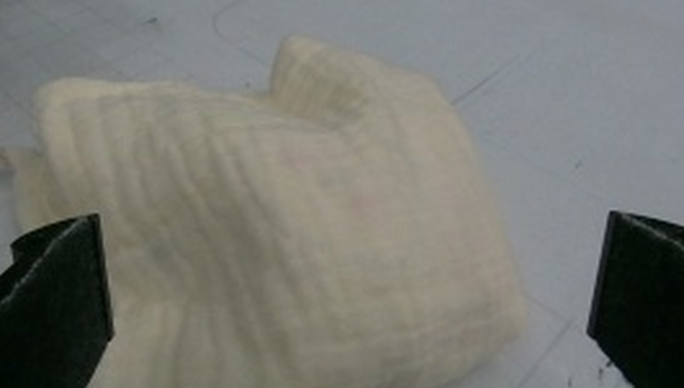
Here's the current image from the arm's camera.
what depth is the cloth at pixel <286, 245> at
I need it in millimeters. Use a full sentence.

Seen from the camera, the cloth at pixel <286, 245> lies at a depth of 137 millimeters.

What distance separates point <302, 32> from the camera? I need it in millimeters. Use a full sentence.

From the lens, point <302, 32> is about 301 millimeters away.

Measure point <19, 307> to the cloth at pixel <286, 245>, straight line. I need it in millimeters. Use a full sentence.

Taking depth into account, point <19, 307> and the cloth at pixel <286, 245> are 75 millimeters apart.

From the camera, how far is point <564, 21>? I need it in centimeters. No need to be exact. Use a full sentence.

Measured from the camera, point <564, 21> is 32 centimeters away.

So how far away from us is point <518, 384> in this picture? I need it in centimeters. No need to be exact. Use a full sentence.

Point <518, 384> lies at roughly 17 centimeters from the camera.

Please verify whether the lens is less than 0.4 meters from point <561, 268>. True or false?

True.

